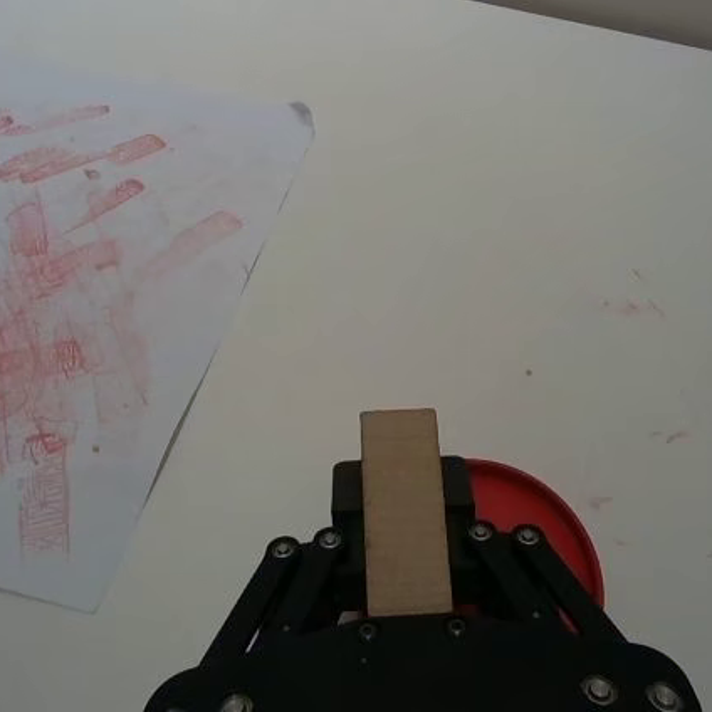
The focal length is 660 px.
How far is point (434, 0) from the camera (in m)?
0.33
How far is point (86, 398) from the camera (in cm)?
20.6
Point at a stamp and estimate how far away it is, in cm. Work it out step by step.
Location: (402, 513)
Edge pixels: (365, 514), (444, 510)
Apparent span = √((444 - 365)² + (514 - 510)²) = 79 px
True span ≈ 1.7 cm
Depth = focal length × true span / apparent span = 660 × 1.7 / 79 = 14.2 cm
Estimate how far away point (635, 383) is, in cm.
22.4
